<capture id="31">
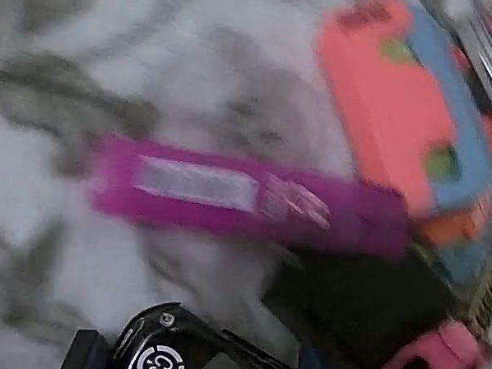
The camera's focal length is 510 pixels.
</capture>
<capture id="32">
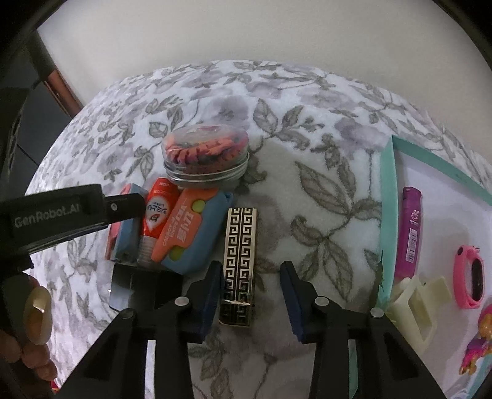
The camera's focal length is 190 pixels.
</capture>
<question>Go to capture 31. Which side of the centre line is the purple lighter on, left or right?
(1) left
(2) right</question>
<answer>(1)</answer>
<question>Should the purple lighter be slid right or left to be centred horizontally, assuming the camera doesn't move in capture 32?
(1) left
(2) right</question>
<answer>(1)</answer>
